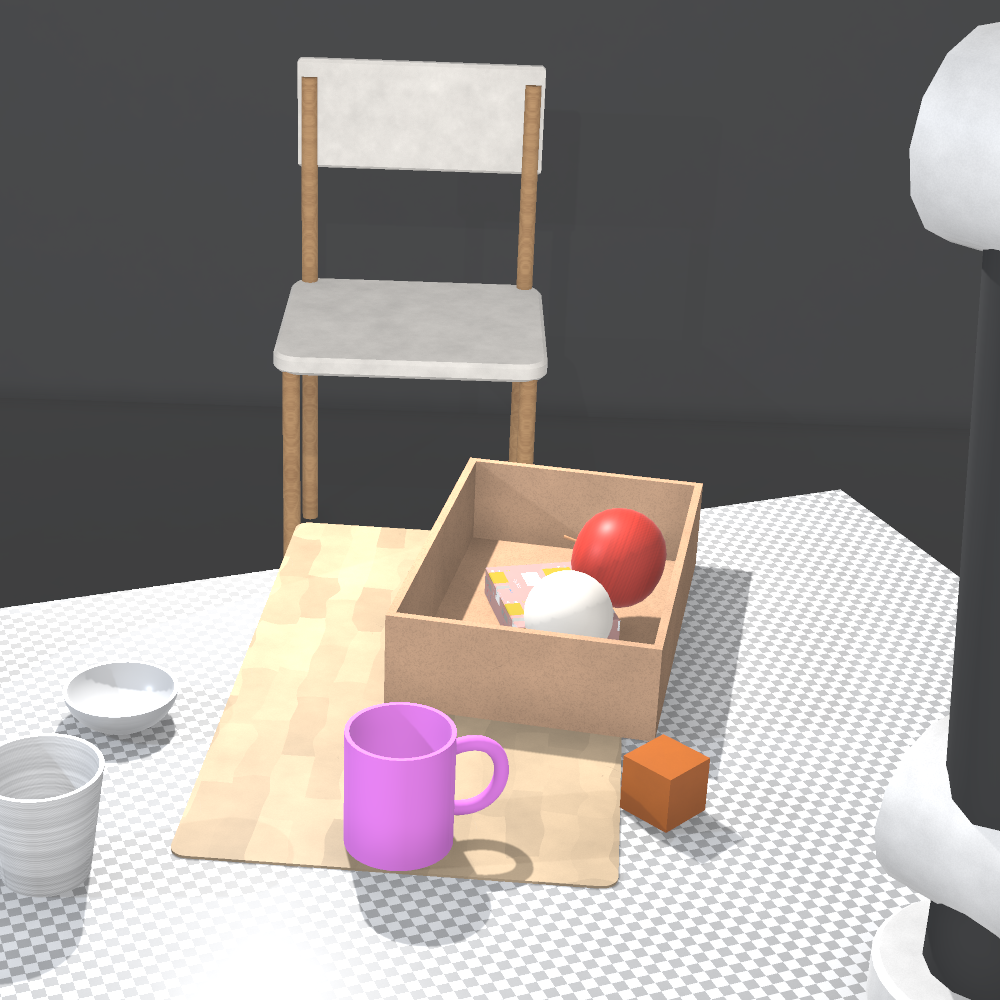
What's the spatial distance between the ball at (569, 605) and the bowl at (120, 696) in m? 0.3 metres.
What's the spatial distance between the spot at pixel (621, 49) and the mug at (408, 792) in m? 2.8 metres.
What's the spatial distance between the spot at pixel (389, 41) and the spot at pixel (710, 963) in m? 2.9 metres.
What's the spatial distance between the block at (664, 783) and the spot at pixel (479, 499) in m? 0.5 metres.
